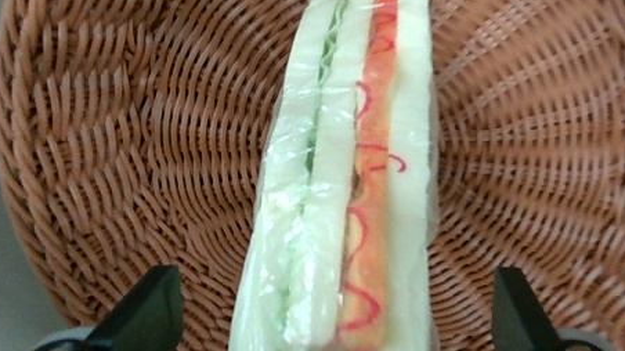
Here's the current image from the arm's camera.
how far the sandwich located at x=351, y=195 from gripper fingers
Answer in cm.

The fingertips are 2.8 cm from the sandwich located at x=351, y=195.

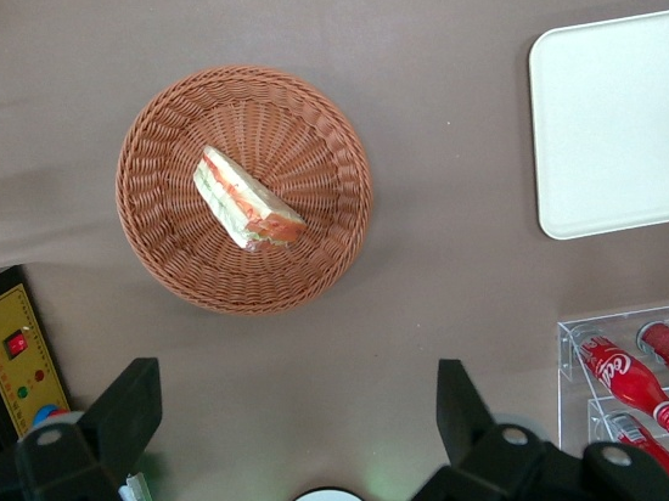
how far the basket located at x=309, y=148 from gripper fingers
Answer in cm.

The fingertips are 43.5 cm from the basket located at x=309, y=148.

